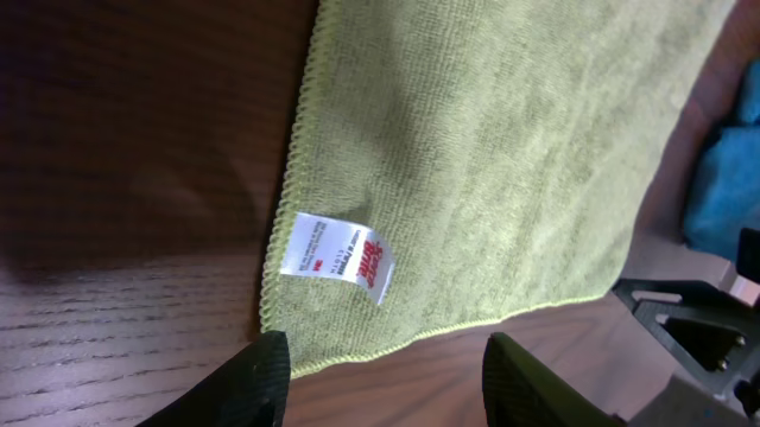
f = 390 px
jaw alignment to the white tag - left: 1.4 cm, up: 0.3 cm
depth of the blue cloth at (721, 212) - 37.8 cm
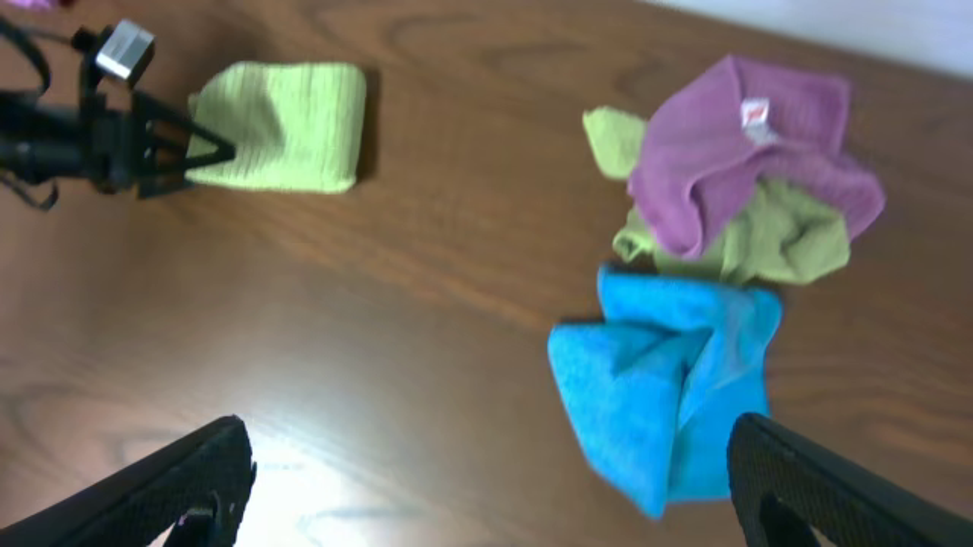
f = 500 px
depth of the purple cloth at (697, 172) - 36.2 cm
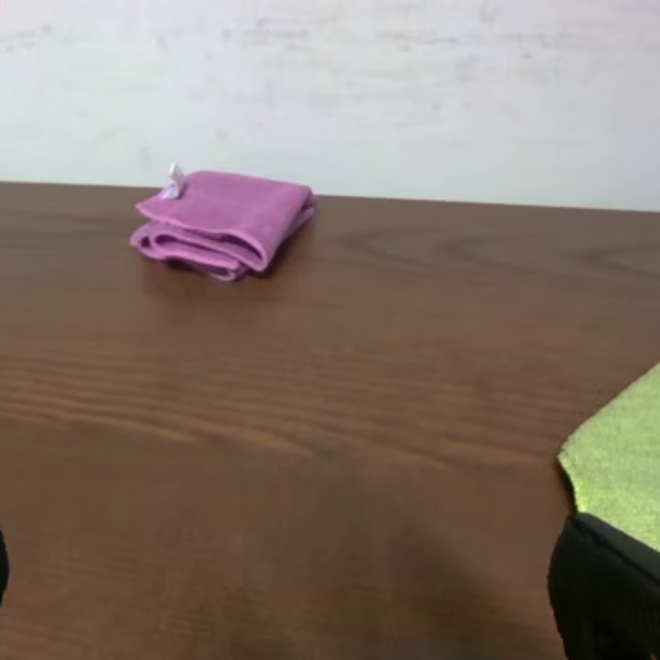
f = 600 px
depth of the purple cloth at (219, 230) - 45.1 cm
